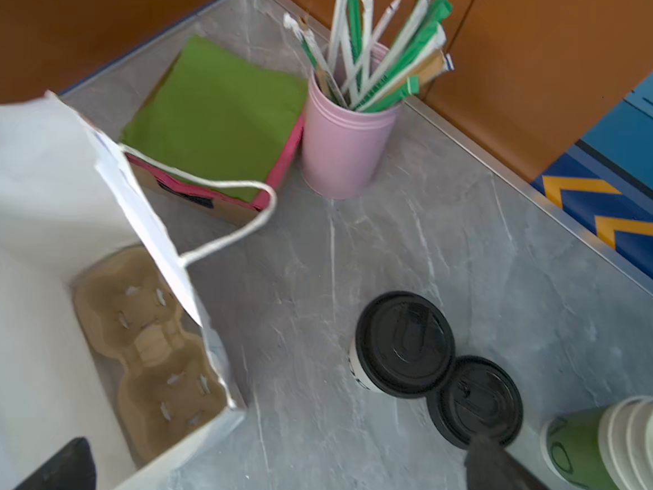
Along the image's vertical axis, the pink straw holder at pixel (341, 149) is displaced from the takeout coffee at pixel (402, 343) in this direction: up.
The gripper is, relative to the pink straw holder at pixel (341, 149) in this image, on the left.
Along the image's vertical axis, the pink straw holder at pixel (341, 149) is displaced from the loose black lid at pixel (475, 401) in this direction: up.
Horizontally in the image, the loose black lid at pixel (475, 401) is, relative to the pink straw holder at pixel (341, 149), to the right.
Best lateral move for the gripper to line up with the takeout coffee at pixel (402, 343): right.
